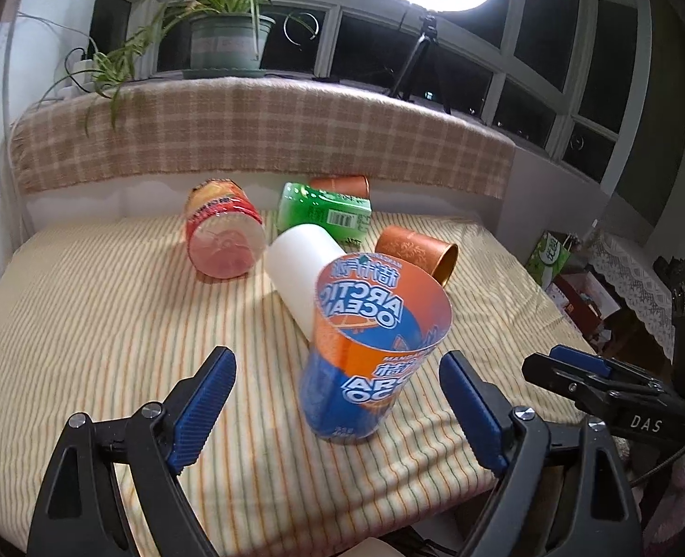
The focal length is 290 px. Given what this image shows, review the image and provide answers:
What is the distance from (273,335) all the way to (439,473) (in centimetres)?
18.5

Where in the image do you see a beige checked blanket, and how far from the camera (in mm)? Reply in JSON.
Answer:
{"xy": [264, 133], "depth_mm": 350}

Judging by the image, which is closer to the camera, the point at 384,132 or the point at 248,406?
the point at 248,406

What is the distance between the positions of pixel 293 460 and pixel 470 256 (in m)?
0.379

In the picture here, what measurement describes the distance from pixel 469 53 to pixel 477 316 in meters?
1.339

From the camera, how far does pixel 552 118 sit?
1.297 m

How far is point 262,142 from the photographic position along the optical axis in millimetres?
359

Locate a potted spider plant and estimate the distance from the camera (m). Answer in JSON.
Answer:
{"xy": [226, 40], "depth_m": 0.305}

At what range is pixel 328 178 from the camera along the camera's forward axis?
1.363 ft

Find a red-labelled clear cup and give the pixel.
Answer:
(223, 234)

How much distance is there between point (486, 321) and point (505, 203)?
404 millimetres

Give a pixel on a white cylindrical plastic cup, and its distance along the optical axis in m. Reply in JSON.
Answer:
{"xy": [300, 269], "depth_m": 0.235}

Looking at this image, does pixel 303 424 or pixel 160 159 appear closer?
pixel 303 424

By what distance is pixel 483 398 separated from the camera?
79mm

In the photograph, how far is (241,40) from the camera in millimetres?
317

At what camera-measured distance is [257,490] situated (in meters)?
0.146

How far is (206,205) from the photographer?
25.0cm

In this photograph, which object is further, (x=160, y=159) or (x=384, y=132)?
(x=384, y=132)

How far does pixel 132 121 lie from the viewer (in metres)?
0.268

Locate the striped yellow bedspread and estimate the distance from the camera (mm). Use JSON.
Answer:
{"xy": [100, 316], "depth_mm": 210}

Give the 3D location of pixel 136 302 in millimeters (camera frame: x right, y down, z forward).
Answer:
(-209, 25, 238)

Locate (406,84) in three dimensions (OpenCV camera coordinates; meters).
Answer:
(0.128, -0.375, 0.457)

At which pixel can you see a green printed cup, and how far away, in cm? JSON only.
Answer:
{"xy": [324, 211], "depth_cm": 35.3}
